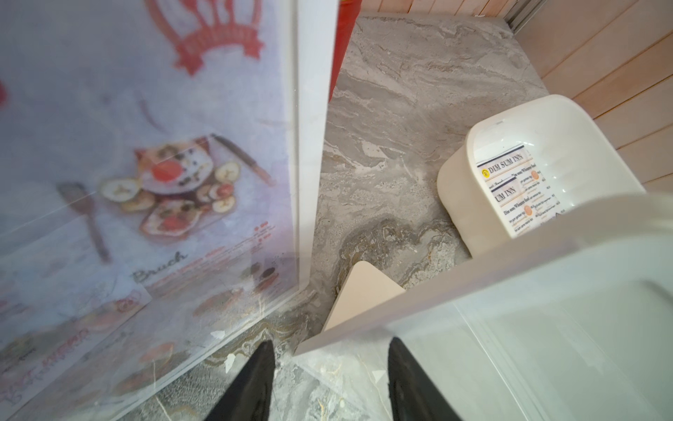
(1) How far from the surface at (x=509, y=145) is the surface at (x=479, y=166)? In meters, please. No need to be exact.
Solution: roughly 0.08 meters
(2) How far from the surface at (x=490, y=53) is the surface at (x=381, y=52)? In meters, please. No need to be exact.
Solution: roughly 0.23 meters
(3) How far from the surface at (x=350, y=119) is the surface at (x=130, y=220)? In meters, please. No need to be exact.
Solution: roughly 0.27 meters
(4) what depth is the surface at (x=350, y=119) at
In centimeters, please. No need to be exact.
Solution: I'd estimate 30 centimeters.
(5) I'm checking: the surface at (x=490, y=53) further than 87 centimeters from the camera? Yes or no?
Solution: no
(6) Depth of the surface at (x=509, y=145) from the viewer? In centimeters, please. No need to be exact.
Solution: The surface at (x=509, y=145) sits about 35 centimeters away.
